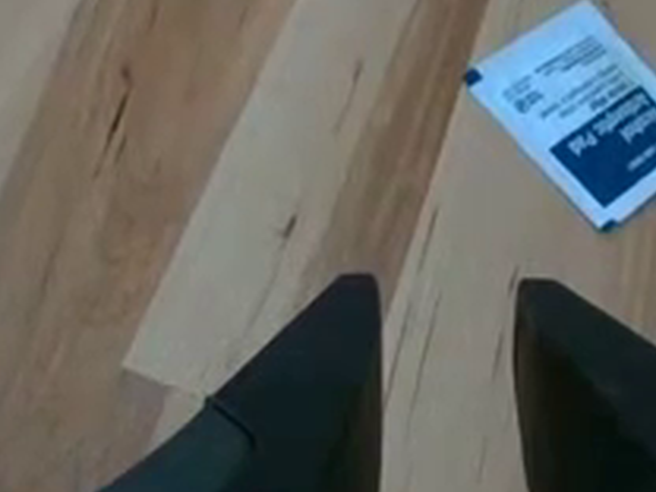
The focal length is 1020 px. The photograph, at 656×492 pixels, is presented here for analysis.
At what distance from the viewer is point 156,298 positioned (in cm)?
19.8

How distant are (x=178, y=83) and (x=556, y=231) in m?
0.09

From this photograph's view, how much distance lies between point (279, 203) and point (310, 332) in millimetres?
125

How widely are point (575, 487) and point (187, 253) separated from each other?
128mm

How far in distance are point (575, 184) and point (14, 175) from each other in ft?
0.41

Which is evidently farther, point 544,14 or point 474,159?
point 544,14

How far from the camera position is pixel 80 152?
0.681ft

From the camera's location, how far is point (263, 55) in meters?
0.23

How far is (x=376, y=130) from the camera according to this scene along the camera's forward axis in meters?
0.23

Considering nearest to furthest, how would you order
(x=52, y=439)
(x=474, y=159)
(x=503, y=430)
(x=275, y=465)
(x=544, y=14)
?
(x=275, y=465)
(x=52, y=439)
(x=503, y=430)
(x=474, y=159)
(x=544, y=14)

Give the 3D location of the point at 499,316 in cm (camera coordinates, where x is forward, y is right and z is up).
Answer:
(21.5, 3.6, -1.5)

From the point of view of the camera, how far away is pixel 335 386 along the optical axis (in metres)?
0.08

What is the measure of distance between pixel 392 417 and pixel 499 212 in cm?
5.5

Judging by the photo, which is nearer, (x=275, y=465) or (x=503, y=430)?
(x=275, y=465)

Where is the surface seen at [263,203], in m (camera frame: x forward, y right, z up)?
(0.213, -0.013, 0.009)

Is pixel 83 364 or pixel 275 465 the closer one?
pixel 275 465

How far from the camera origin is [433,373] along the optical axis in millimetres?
206

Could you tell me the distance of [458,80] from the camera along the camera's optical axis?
24.1cm

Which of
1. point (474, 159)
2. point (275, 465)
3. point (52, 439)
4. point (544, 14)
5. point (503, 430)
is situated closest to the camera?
point (275, 465)

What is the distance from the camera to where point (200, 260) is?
204 millimetres

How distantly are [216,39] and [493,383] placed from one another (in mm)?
97

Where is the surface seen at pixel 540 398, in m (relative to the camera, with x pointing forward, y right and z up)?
(0.095, 0.020, -0.014)

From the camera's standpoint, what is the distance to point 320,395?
7.7 cm
